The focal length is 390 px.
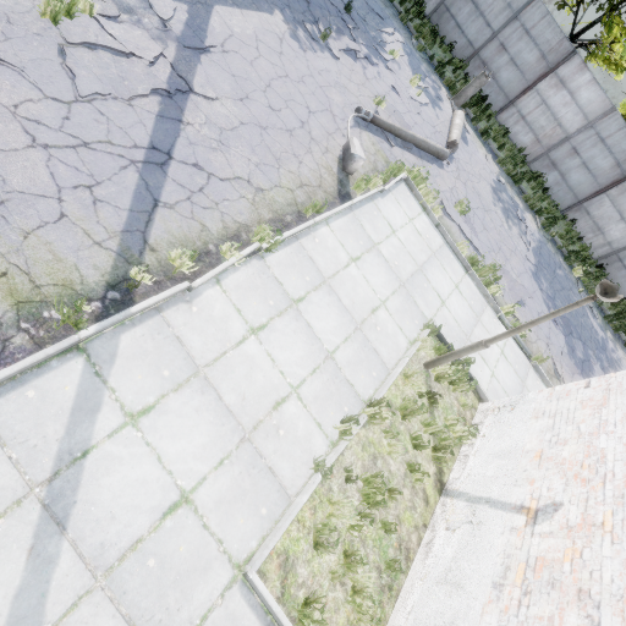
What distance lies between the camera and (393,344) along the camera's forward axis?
7467mm

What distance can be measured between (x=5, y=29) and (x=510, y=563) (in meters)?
9.24

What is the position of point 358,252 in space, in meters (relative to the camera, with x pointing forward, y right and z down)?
(7.94, 0.90, -1.23)

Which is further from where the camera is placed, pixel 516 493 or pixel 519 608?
pixel 516 493

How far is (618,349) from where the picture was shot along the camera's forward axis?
16605 mm

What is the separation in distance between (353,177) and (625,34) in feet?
53.5

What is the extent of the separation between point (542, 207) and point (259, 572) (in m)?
17.8

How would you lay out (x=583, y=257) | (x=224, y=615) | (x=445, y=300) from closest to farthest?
(x=224, y=615) → (x=445, y=300) → (x=583, y=257)

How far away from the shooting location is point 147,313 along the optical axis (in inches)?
183

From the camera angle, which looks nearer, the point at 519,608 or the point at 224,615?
the point at 224,615

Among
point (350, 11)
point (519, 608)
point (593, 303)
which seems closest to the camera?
point (519, 608)

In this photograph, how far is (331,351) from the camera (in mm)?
6383

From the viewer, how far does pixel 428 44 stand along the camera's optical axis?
56.5 feet

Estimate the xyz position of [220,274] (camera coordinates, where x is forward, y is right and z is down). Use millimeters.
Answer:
(5576, -1348, -561)

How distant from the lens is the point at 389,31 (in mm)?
14570

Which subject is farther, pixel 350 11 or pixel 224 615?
pixel 350 11

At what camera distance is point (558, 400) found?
7076 mm

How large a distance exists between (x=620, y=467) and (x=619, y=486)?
1.02 feet

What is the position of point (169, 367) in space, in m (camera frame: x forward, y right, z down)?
(4.58, -1.72, 0.64)

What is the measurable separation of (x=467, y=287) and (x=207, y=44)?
319 inches

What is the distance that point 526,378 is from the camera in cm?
1038

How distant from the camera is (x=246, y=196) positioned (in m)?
6.53

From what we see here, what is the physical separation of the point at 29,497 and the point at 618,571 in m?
5.66
